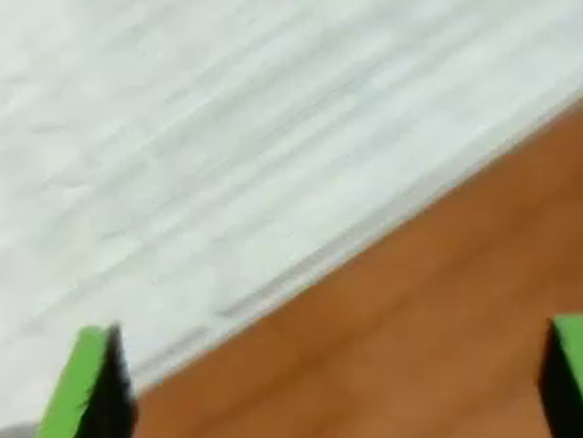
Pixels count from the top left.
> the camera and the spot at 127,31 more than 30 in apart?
No.
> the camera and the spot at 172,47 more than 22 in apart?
No.
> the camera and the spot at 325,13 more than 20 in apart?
No.
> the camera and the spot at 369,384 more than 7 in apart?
Yes.
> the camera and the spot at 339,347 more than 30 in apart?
No.
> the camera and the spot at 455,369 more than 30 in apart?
No.
